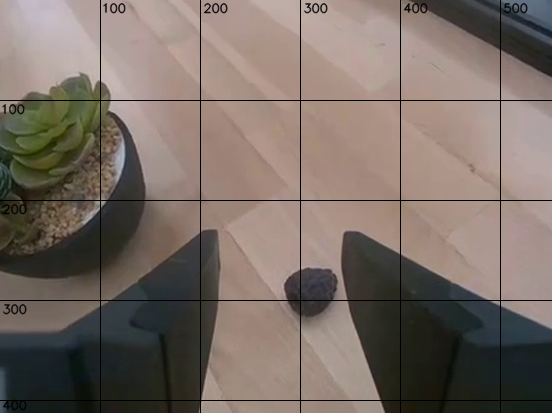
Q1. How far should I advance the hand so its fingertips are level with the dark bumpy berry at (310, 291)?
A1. 7.5cm

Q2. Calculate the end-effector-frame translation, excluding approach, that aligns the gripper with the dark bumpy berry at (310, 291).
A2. 2.1cm right, then 6.3cm down

